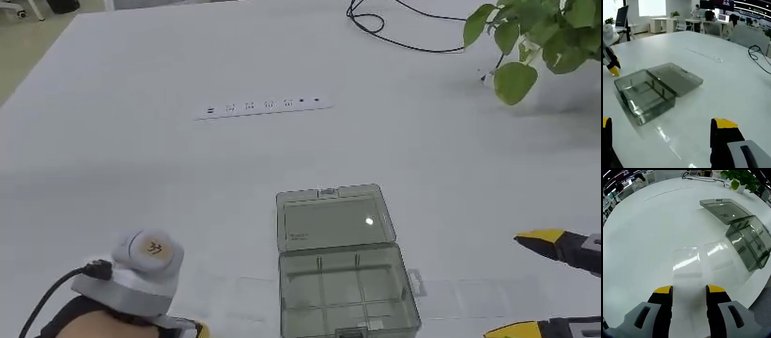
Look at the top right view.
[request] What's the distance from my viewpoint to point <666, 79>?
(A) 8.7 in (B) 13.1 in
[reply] B
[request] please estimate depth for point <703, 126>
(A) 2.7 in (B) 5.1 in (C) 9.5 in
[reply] C
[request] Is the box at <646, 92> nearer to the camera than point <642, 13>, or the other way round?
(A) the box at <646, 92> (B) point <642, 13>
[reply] A
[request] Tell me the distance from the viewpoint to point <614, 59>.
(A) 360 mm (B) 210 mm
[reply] A
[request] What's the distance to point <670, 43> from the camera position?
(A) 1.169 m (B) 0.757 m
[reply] B
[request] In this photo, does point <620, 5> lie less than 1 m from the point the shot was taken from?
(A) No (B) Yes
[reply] A
